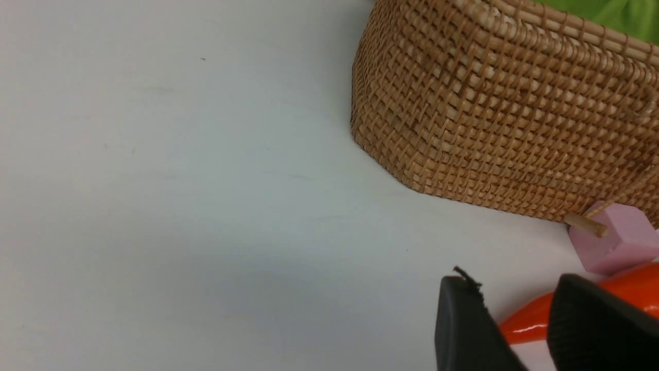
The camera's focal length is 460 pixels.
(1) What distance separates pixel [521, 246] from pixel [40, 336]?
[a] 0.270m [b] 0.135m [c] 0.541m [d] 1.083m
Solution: a
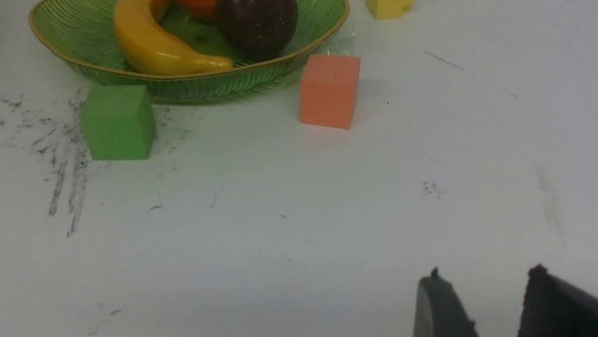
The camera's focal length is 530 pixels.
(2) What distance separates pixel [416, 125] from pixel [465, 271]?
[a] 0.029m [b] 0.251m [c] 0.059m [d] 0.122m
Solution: d
